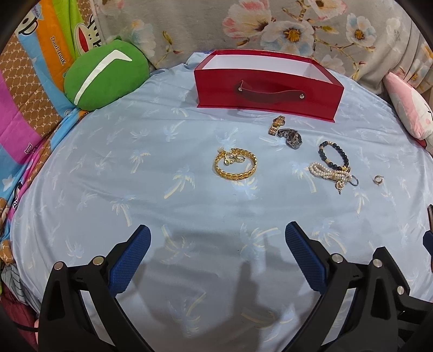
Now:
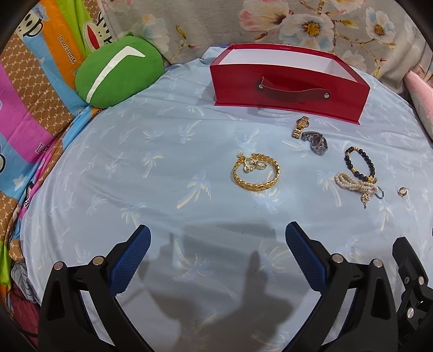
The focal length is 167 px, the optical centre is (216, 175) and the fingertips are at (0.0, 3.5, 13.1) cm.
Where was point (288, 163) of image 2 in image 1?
[265, 156]
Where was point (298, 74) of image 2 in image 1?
[275, 77]
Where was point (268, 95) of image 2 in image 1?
[247, 97]
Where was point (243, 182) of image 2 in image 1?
[224, 172]
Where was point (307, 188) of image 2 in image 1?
[283, 177]
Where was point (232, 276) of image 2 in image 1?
[217, 255]
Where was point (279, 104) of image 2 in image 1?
[257, 105]
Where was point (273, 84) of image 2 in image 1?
[252, 87]
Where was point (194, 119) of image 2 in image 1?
[178, 120]
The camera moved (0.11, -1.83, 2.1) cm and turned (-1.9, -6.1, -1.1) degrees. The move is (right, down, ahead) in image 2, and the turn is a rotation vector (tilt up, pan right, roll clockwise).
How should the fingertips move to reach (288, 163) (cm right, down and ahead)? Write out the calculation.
In image 1: (265, 156)
Lens distortion: small
With the camera's turn undone = (265, 156) rotated by (1.9, 6.1, 1.1) degrees = (286, 151)
Disparity in y = 151 − 163 = -12 px
Pixels from centre = 151 − 175 = -24 px
Depth = (focal length × move down − pixels from centre × move ahead) / disparity = (167 × (-1.83) − (-24) × 2.1) / (-12) = (-305.61 − (-50.4)) / (-12) = -255.21 / (-12) = 21.3 cm
Right of the camera ≈ 9.9 cm
Down from the camera ≈ -1.8 cm
From the fingertips = (right, down, depth) − fingertips = (9.9, -1.8, 21.3) − (0.0, 3.5, 13.1) = (9.9, -5.3, 8.2) cm
Is that point where the fingertips would close? no
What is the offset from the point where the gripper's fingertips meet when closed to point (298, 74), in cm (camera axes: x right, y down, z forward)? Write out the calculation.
In image 1: (275, 77)
Lens distortion: too large to triangulate
Depth by eye ≈ 22.2 cm
Right of the camera ≈ 14.1 cm
Down from the camera ≈ -17.5 cm
From the fingertips = (right, down, depth) − fingertips = (14.1, -17.5, 22.2) − (0.0, 3.5, 13.1) = (14.1, -21.0, 9.1) cm
Is that point where the fingertips would close? no
